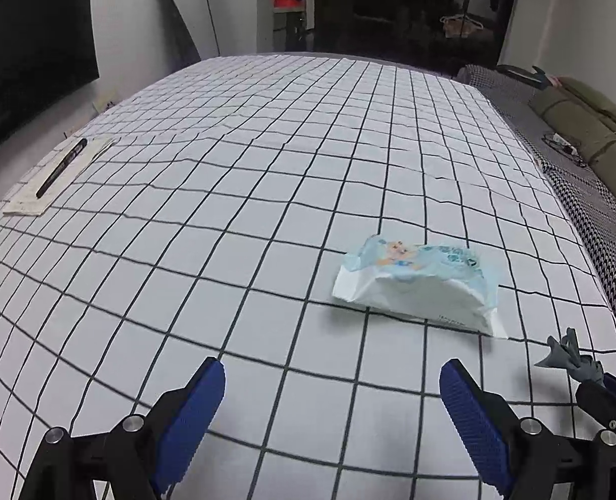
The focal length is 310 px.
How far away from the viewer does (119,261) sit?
0.21 metres

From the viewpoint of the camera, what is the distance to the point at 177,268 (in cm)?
21.0

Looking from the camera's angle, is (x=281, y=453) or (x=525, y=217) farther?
(x=525, y=217)

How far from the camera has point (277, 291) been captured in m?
0.20

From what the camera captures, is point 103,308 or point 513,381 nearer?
point 513,381

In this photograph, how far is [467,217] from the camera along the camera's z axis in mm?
260

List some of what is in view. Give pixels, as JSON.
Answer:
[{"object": "black pen", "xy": [62, 167]}, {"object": "paper slip", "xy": [31, 201]}]

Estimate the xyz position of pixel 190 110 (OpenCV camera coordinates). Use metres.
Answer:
(-0.194, -0.231, 0.447)

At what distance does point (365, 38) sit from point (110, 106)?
9.147 ft

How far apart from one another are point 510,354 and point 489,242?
109 mm

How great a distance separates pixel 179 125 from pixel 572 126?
7.659 ft

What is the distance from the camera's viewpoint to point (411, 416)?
0.457 feet

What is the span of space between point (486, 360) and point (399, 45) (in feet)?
12.01

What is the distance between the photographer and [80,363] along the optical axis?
0.15 metres

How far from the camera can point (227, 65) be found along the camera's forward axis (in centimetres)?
70.9

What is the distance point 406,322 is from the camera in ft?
0.59

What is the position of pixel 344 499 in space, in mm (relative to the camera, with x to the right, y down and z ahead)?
(15, 116, 109)

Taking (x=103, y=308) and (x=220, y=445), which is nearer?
(x=220, y=445)
